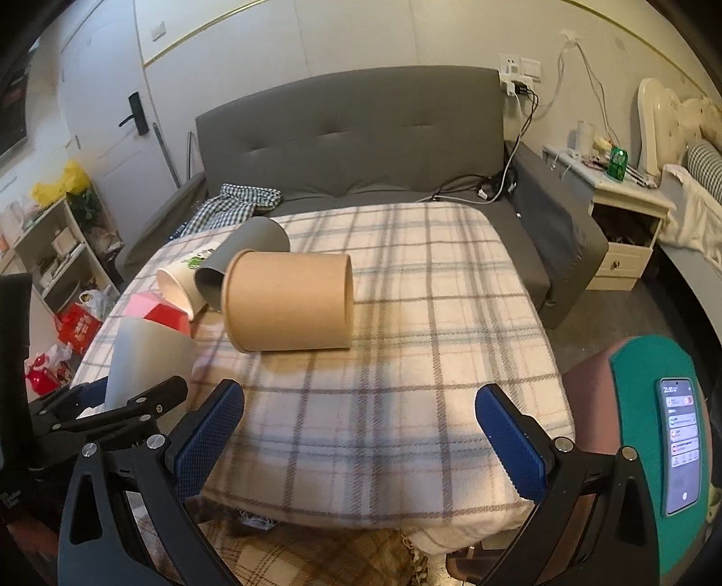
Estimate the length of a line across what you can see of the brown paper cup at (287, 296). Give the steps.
Physical span ≈ 7.3 cm
Endpoints: (287, 253), (287, 350)
Span in the image = 350 − 253 = 97 px
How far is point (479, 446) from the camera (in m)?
0.153
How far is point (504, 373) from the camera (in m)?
0.187
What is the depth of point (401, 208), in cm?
38.5
